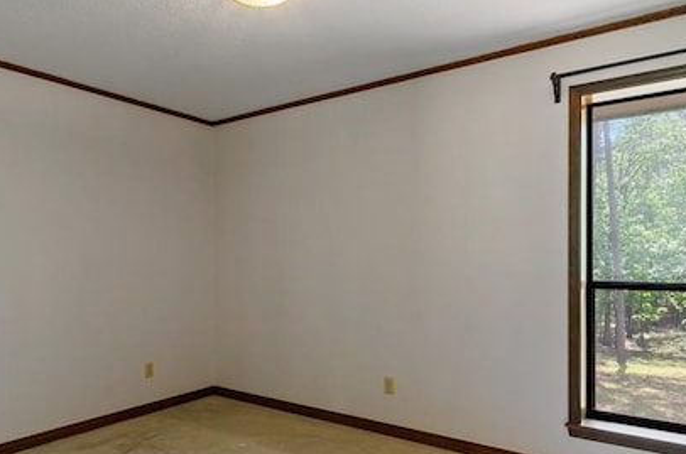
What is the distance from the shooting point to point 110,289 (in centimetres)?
386

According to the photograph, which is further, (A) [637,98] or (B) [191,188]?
(B) [191,188]

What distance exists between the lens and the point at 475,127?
335 cm

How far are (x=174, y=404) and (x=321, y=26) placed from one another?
3.21 m

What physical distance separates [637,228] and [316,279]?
2.19 meters

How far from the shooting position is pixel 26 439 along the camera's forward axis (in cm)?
321

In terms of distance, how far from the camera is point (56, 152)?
3.56 meters

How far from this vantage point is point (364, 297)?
3.80 m

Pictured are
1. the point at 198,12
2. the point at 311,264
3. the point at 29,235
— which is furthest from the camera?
the point at 311,264

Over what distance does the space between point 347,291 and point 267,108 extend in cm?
170

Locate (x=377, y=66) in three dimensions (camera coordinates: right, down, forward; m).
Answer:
(0.22, -1.05, 3.52)

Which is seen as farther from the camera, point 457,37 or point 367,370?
point 367,370

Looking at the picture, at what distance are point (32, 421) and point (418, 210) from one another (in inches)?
116

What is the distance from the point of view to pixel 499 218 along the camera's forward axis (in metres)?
3.23

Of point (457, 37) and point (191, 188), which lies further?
point (191, 188)

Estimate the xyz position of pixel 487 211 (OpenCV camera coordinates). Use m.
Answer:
(0.89, -0.09, 3.28)

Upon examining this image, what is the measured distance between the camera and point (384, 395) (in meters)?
3.65

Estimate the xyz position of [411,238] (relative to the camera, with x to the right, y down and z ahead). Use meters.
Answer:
(0.46, 0.09, 3.58)

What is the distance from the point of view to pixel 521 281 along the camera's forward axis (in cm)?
313

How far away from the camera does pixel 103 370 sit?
375cm

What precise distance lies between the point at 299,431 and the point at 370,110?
93.9 inches

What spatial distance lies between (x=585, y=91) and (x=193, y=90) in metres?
2.64

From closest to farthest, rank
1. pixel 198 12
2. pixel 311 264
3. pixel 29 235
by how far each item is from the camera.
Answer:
pixel 198 12 < pixel 29 235 < pixel 311 264
